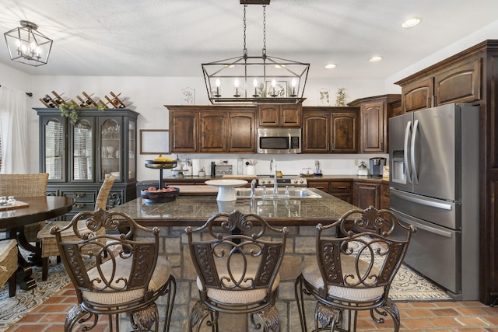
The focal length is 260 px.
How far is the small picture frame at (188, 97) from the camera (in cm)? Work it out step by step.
Opposite edges: (188, 87), (188, 105)
Real size ≈ 33.5 cm
Size in pixels = 105 − 87 = 18 px
Depth = focal length × real size ÷ size in pixels = 260 × 33.5 ÷ 18 = 483.9 cm
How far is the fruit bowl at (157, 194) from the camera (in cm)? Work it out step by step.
Opposite edges: (140, 193), (178, 193)
Real size ≈ 31.2 cm
Size in pixels = 178 − 140 = 38 px
Depth = focal length × real size ÷ size in pixels = 260 × 31.2 ÷ 38 = 213.5 cm
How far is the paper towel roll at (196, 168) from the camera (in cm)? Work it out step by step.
Opposite edges: (196, 158), (196, 175)
Real size ≈ 31.5 cm
Size in pixels = 175 − 158 = 17 px
Depth = focal length × real size ÷ size in pixels = 260 × 31.5 ÷ 17 = 481.8 cm
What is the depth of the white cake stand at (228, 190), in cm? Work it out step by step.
Opposite edges: (204, 182), (247, 183)
Real size ≈ 34.7 cm
Size in pixels = √((247 − 204)² + (183 − 182)²) = 43 px
Depth = focal length × real size ÷ size in pixels = 260 × 34.7 ÷ 43 = 209.8 cm
